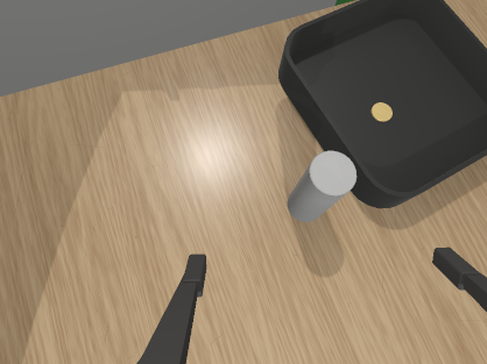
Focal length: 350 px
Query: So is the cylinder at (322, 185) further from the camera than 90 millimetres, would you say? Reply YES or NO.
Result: YES
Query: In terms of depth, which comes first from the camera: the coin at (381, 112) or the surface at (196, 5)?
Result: The coin at (381, 112)
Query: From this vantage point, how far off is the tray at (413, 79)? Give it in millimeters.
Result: Approx. 346 millimetres
